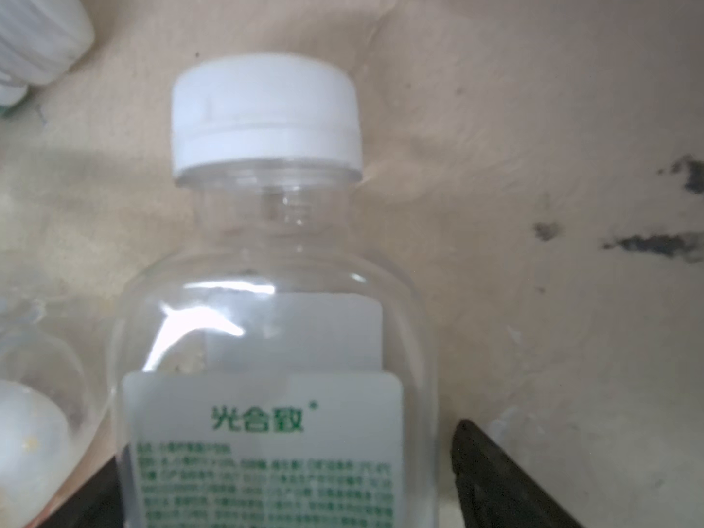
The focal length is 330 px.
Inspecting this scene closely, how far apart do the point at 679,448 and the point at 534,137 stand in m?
0.089

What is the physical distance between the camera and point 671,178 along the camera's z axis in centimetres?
9.4

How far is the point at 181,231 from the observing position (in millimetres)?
95

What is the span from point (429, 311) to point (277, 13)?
8.9cm

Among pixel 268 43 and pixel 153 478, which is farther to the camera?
pixel 268 43

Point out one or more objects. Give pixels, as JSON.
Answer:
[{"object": "white-capped clear bottle", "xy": [270, 327]}]

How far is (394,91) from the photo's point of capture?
0.091 metres

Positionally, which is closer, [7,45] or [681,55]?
[7,45]

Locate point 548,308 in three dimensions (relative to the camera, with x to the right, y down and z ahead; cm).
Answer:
(5.3, 1.1, 9.8)

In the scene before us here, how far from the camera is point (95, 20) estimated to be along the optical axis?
3.45 inches

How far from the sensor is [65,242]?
0.314ft

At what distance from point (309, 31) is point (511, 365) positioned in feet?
0.341

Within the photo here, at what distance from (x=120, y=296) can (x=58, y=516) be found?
2.26 inches

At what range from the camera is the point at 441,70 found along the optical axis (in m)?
0.091

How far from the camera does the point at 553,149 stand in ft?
0.305

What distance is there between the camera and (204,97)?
0.057 meters

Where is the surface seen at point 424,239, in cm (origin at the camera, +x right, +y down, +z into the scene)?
(2.0, -0.6, 9.6)

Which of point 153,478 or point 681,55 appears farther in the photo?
point 681,55
